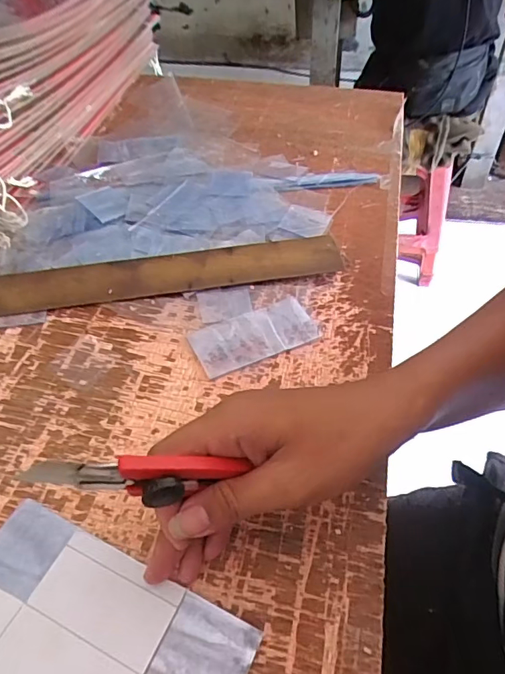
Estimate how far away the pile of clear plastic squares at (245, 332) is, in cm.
40.3
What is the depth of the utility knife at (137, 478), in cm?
23.2
